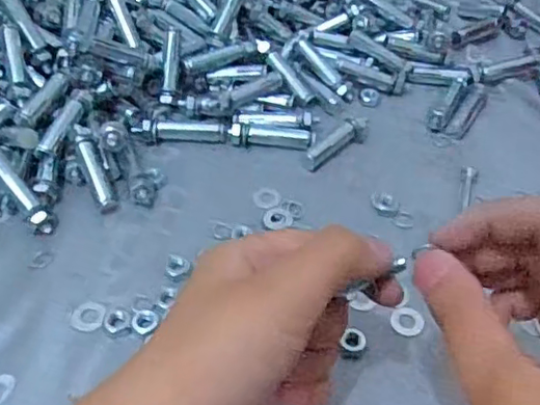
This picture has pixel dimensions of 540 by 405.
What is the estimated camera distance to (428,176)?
0.39 metres

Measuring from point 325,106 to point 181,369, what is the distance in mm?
270

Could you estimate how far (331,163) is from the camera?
0.40 metres

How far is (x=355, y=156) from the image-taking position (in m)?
0.40

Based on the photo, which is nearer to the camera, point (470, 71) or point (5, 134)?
point (5, 134)

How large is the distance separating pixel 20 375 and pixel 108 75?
194 mm

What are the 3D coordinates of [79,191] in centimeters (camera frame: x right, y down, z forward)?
(-10.9, -0.6, 36.9)

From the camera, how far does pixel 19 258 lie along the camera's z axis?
337 millimetres

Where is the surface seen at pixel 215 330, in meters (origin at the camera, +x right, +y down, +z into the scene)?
(-0.017, 0.040, 0.200)

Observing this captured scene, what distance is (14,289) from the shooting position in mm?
324

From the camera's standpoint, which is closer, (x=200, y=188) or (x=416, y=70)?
(x=200, y=188)

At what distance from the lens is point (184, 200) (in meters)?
0.37

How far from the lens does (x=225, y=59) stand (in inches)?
17.12

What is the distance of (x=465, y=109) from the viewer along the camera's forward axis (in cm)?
43.1

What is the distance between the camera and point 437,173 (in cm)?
39.1

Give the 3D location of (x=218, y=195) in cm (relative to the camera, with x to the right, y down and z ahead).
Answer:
(-3.0, -0.4, 37.4)

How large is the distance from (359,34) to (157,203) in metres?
0.20

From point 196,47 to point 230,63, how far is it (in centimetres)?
2.5

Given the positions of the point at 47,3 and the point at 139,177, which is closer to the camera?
the point at 139,177

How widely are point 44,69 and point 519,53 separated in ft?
1.10

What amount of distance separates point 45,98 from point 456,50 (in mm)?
298
